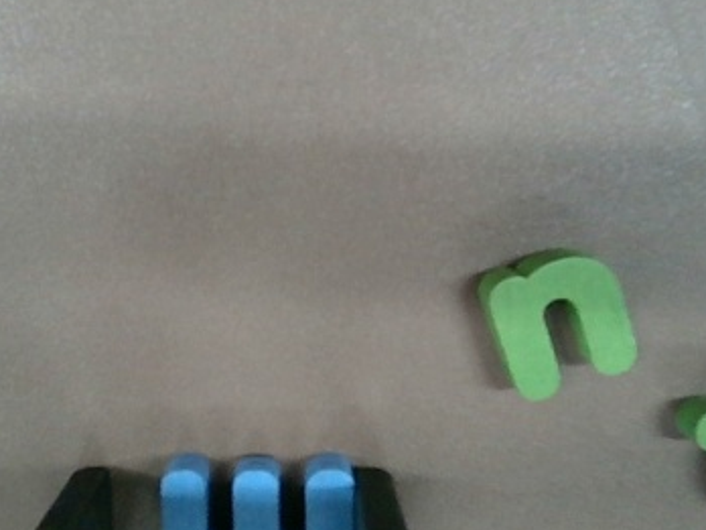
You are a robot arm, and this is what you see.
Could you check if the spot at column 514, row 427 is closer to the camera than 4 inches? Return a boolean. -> False
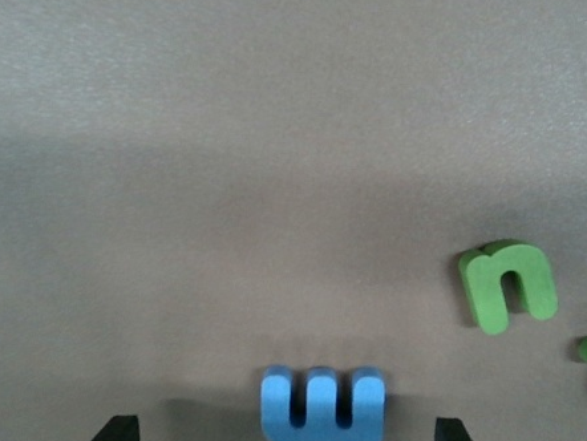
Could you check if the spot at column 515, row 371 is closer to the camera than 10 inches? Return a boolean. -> True
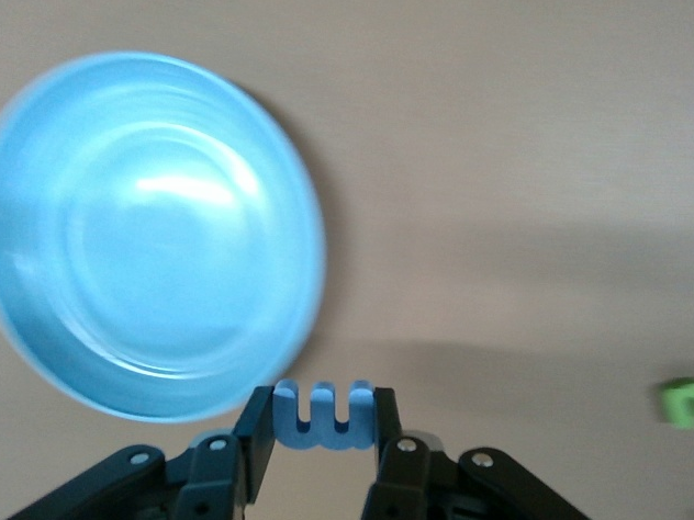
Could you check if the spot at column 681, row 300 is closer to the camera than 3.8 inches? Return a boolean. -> False
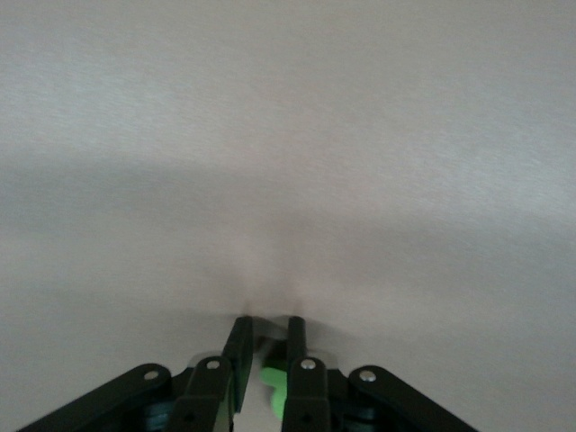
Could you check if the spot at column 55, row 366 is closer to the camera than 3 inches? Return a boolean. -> False
